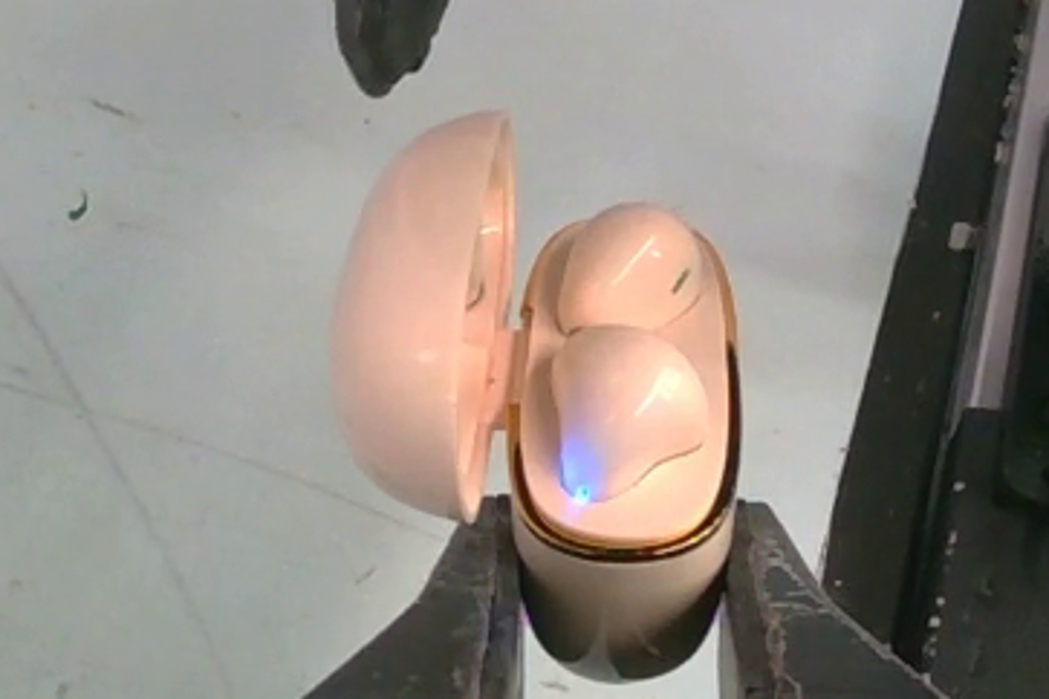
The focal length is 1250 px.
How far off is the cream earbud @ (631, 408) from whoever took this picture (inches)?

4.5 in

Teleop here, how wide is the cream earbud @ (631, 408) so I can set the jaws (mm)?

14 mm

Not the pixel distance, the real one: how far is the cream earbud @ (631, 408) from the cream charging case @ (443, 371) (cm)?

1.8 cm

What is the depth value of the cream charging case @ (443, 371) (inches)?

4.2 in

